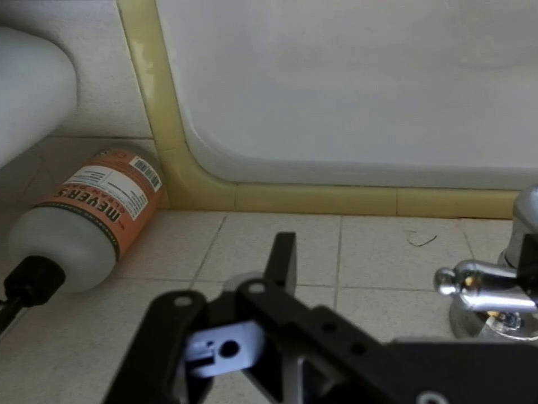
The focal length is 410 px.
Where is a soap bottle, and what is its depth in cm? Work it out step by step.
Location: (73, 234)
Endpoints: (27, 211), (90, 288)
Apparent span = sqrt((90 - 27)**2 + (288 - 211)**2) = 99 px
True span ~ 6.4 cm
Distance = focal length * true span / apparent span = 410 * 6.4 / 99 = 26.5 cm
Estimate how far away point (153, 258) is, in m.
0.337
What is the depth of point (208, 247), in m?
0.346
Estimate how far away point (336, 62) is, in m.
0.342
